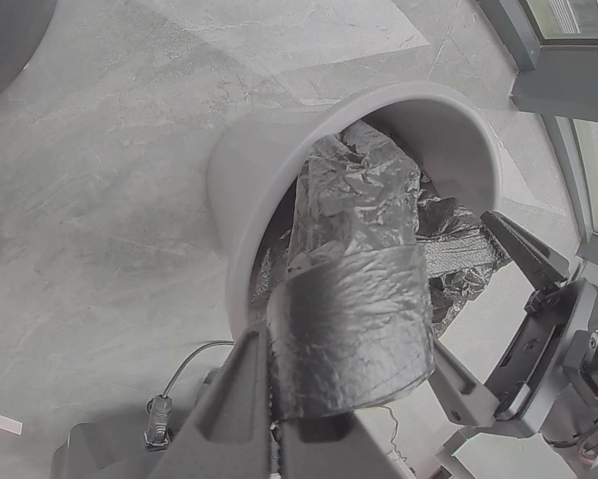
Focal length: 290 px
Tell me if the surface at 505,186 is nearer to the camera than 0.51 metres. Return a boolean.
false
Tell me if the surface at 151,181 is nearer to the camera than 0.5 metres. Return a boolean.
true
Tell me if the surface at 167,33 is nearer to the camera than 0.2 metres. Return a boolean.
false
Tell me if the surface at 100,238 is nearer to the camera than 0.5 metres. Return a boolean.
true
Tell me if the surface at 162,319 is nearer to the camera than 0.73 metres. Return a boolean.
true
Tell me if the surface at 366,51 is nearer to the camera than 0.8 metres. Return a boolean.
true
